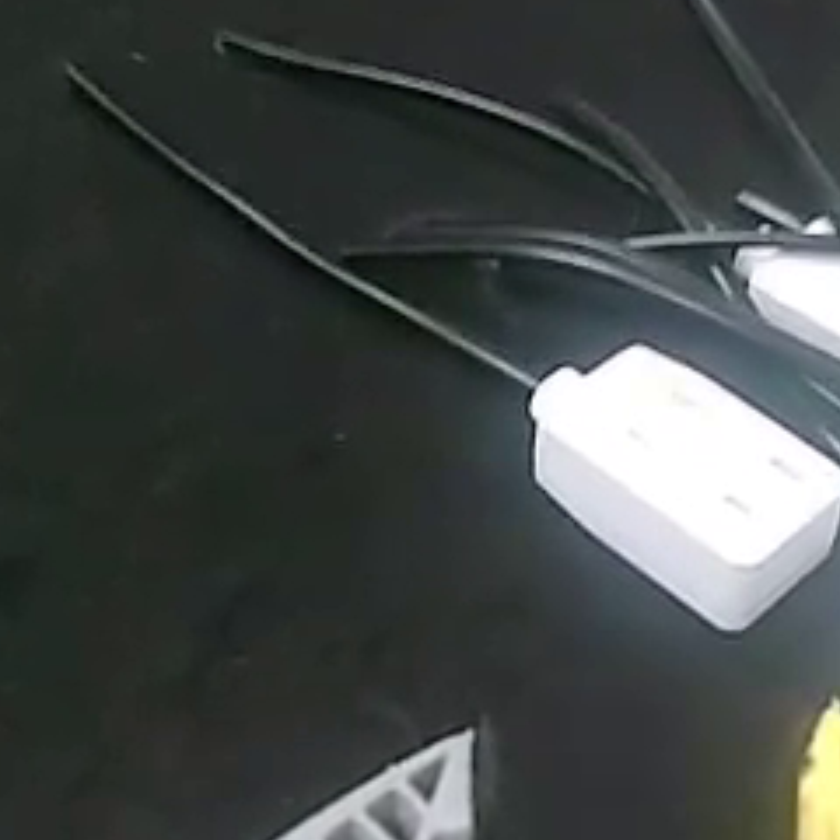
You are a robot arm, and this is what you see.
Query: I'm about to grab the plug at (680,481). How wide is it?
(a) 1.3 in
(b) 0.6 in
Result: a
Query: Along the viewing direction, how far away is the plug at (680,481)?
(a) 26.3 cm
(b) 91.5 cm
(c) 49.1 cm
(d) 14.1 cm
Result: a
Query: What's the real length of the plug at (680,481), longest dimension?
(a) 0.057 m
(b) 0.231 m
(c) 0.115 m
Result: a
